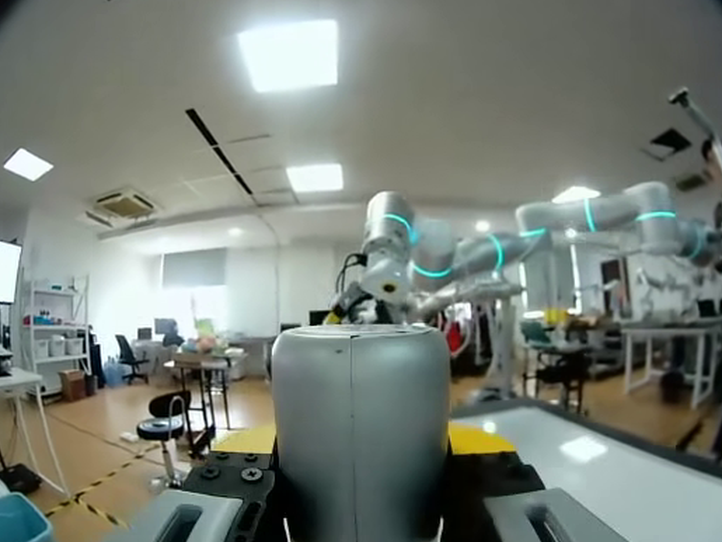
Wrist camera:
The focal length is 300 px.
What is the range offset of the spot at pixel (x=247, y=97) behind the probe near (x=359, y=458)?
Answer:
1.77 m
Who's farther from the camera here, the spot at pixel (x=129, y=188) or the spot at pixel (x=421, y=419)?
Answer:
The spot at pixel (x=129, y=188)
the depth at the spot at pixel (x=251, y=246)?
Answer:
4.76 m
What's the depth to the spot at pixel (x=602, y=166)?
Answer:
2.59 m
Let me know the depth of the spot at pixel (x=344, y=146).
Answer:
2.71 m
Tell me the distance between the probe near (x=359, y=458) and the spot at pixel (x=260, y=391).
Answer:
4.46 m
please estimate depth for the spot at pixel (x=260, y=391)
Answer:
3.91 m
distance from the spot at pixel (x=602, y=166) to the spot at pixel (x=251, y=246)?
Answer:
5.31 m
